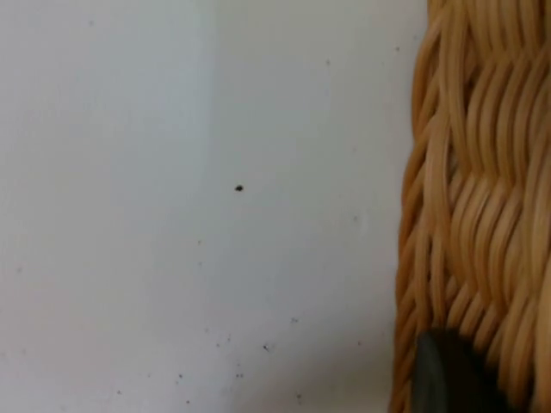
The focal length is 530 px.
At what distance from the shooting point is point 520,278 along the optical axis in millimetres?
94

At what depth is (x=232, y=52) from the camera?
114 millimetres

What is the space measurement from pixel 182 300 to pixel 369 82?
0.065 metres

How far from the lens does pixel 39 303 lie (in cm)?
10.8

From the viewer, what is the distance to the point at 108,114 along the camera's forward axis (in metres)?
0.105

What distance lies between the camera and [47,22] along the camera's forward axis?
100mm

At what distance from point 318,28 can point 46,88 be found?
5.8 cm

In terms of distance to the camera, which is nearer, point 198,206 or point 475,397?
point 475,397

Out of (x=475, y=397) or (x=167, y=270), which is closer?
(x=475, y=397)

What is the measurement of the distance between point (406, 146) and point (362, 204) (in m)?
0.017

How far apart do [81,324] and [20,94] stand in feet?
0.158

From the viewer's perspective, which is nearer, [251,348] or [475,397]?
[475,397]

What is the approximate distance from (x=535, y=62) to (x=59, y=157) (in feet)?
0.296

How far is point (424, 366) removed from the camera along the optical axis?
0.350 feet

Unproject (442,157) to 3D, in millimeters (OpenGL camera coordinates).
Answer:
(34, 12, -110)

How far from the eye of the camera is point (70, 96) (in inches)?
3.98

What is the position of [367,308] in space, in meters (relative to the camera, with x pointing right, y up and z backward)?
(0.021, -0.022, -0.127)

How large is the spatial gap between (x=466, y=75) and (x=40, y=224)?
9.0cm

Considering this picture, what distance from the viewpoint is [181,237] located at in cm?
11.5

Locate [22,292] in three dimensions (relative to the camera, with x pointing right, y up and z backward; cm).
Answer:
(-5.2, -1.6, -10.9)

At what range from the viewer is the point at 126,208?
11.0 centimetres
